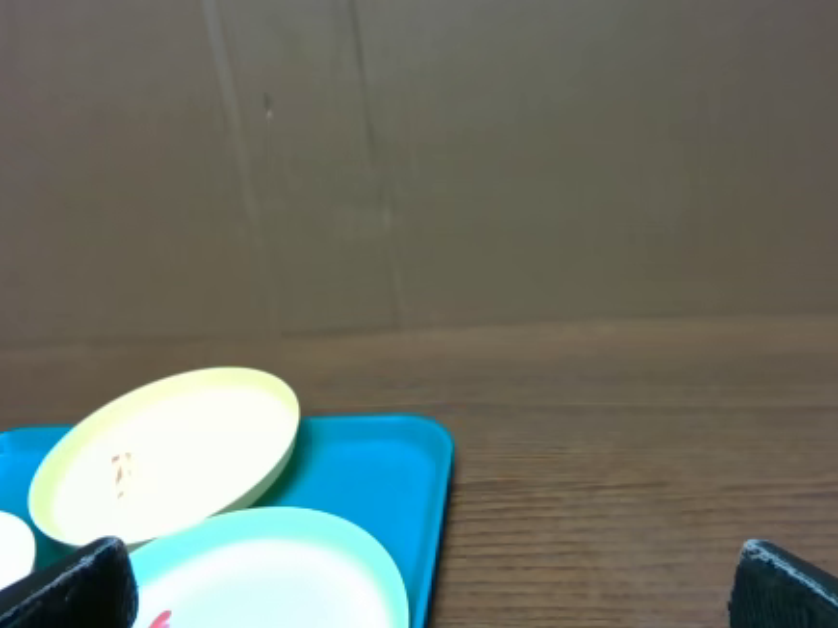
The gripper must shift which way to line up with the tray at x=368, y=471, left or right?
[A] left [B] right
[A] left
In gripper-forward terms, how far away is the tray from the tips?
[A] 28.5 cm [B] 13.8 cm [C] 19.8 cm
[A] 28.5 cm
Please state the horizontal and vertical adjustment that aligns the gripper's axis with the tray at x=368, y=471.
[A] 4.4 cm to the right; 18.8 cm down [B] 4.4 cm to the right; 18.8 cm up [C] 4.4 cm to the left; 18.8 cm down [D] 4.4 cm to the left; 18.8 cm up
[C] 4.4 cm to the left; 18.8 cm down
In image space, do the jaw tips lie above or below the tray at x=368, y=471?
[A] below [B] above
[A] below
